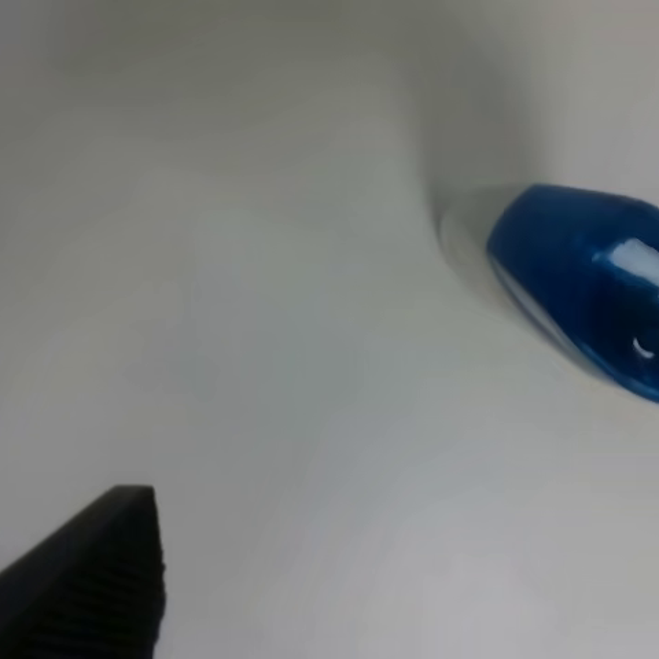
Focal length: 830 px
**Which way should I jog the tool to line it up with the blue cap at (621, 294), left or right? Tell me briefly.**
Right, that's it.

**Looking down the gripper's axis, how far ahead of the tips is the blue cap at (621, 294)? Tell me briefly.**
Something like 55 mm.

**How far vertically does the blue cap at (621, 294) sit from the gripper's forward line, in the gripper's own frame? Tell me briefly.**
Nudge it 17 mm up.

